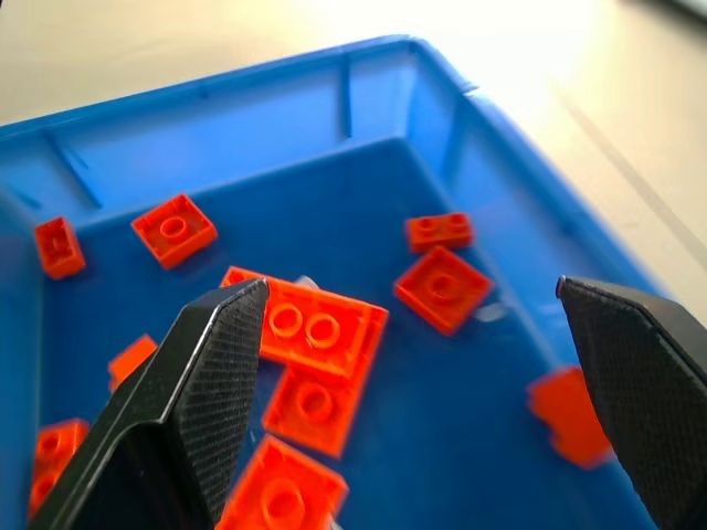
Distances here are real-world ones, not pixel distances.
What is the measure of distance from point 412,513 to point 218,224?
0.157 m

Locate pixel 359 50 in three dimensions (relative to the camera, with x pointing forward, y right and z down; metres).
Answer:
(0.216, 0.006, -0.107)

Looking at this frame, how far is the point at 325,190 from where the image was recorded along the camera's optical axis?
0.236 m

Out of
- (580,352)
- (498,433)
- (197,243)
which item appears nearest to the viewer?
(580,352)

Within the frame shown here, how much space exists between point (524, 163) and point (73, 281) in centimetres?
20.8

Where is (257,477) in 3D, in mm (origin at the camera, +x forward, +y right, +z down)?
(142, -30, 70)

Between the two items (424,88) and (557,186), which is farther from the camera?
(424,88)

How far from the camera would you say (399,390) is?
0.171 metres

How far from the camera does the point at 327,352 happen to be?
0.165 m

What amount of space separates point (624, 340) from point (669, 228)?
7.61 inches

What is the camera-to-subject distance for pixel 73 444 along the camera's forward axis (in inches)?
6.02

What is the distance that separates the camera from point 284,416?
0.162 m

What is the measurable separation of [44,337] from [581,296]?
0.207 metres

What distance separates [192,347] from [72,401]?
0.141 metres

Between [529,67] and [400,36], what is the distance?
13.0 cm

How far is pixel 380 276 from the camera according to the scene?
0.668ft

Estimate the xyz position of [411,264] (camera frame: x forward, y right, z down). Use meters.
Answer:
(0.207, 0.030, 0.000)

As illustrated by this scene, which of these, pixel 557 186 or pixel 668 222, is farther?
pixel 668 222

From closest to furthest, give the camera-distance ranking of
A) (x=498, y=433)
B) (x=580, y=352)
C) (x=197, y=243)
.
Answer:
(x=580, y=352) < (x=498, y=433) < (x=197, y=243)

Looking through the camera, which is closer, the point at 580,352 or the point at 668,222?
the point at 580,352

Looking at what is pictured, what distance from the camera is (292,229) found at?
22.1cm

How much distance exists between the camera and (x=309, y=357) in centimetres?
16.4

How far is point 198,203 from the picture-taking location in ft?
0.755
